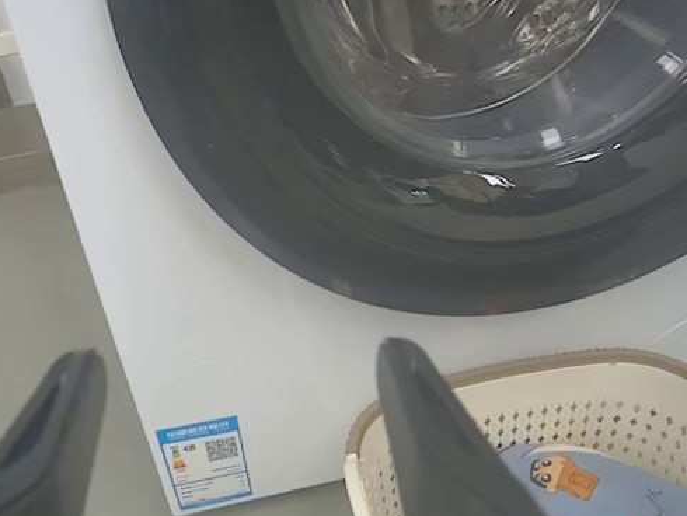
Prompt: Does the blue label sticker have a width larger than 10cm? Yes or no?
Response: no

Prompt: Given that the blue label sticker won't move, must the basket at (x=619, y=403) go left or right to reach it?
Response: left

